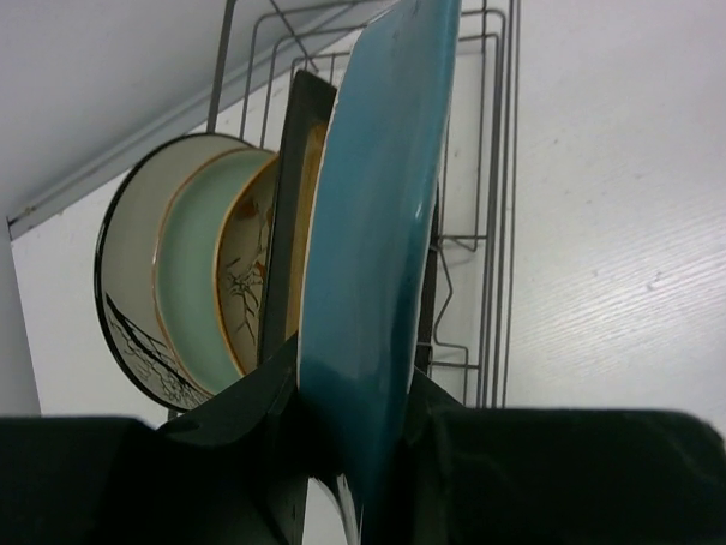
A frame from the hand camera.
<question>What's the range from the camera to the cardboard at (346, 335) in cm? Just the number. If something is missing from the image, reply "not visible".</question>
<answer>not visible</answer>
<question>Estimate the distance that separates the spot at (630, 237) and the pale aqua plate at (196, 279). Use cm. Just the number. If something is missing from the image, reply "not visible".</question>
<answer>33.6</answer>
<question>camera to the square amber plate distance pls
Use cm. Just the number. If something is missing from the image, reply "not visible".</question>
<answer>26.4</answer>
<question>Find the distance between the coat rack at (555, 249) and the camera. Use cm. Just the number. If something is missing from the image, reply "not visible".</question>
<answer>not visible</answer>
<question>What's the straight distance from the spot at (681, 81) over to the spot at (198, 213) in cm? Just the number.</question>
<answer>39.9</answer>
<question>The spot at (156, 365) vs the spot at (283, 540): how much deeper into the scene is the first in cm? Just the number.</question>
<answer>21.4</answer>
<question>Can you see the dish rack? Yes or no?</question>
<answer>Yes</answer>
